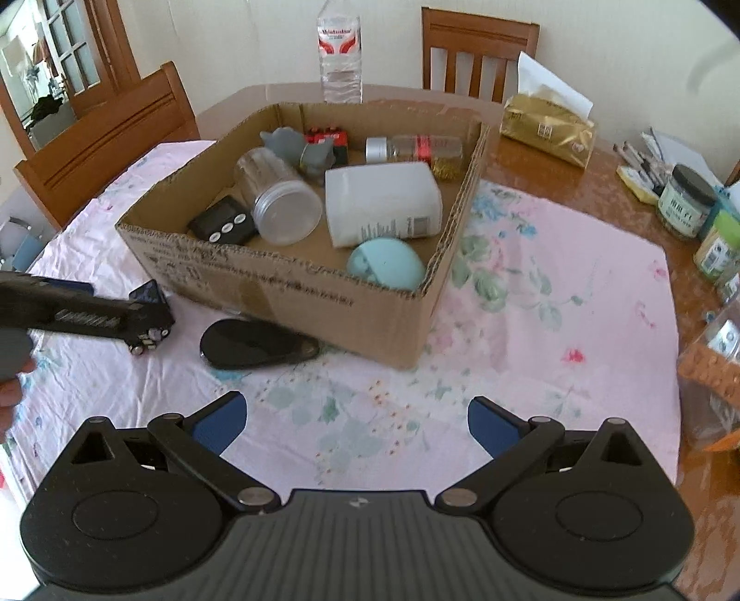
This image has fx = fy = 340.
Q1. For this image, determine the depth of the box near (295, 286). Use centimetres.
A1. 18.5 centimeters.

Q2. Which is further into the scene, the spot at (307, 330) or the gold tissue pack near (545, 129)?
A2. The gold tissue pack near (545, 129).

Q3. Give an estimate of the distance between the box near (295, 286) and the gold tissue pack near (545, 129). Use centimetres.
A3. 39.9 centimeters.

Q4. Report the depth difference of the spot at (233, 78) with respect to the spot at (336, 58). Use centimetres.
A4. 89.1 centimeters.

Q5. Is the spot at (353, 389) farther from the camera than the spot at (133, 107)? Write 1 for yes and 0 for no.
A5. 0

